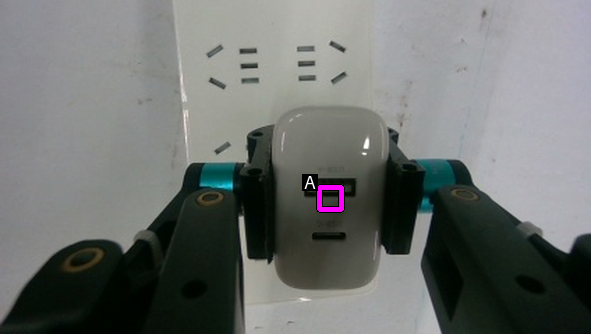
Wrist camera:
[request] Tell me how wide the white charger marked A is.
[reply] 0.03 metres, roughly.
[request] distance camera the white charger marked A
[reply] It's roughly 0.09 metres from the lens.
